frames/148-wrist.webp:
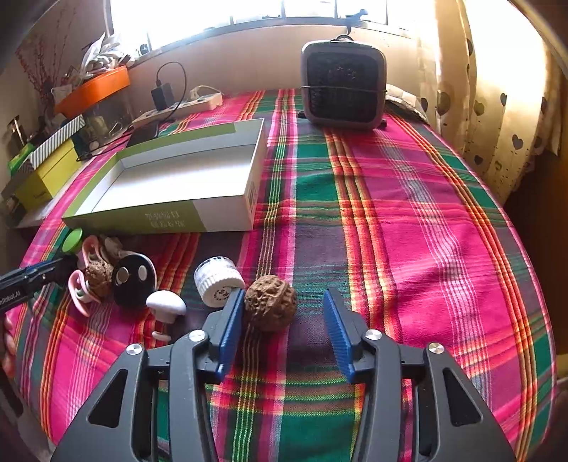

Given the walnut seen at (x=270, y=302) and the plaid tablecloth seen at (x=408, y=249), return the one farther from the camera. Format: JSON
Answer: {"answer": "plaid tablecloth"}
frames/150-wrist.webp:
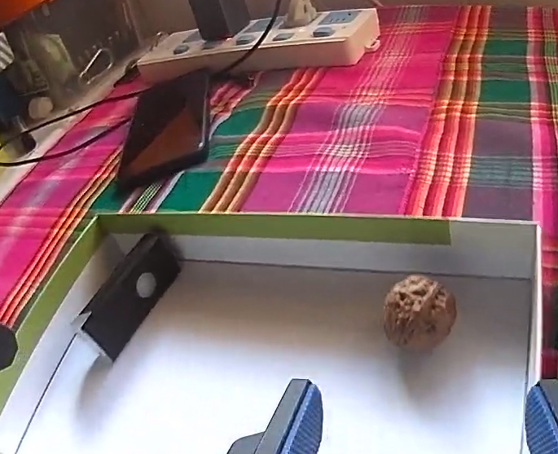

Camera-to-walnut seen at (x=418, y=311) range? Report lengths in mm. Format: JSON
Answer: {"answer_mm": 180}
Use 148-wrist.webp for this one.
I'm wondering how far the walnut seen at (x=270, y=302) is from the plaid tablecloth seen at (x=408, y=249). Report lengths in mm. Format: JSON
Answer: {"answer_mm": 111}
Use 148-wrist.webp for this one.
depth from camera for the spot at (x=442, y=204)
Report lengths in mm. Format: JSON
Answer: {"answer_mm": 171}
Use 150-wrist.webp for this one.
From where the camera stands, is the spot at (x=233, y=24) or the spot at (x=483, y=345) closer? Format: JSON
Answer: {"answer": "spot at (x=483, y=345)"}
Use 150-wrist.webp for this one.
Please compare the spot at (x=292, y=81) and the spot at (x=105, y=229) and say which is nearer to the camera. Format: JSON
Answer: {"answer": "spot at (x=105, y=229)"}
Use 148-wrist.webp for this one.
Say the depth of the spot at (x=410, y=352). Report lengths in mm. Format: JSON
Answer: {"answer_mm": 65}
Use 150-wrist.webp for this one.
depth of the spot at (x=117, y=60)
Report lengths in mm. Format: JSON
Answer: {"answer_mm": 632}
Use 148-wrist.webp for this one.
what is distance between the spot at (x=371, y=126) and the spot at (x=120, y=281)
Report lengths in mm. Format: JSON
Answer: {"answer_mm": 335}
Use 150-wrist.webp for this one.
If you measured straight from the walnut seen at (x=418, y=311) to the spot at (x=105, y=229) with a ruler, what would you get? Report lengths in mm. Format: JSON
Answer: {"answer_mm": 197}
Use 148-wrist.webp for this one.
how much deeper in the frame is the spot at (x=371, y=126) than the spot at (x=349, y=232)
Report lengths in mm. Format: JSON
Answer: {"answer_mm": 100}
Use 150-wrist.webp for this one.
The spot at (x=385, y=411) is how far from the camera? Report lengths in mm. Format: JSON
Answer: {"answer_mm": 180}
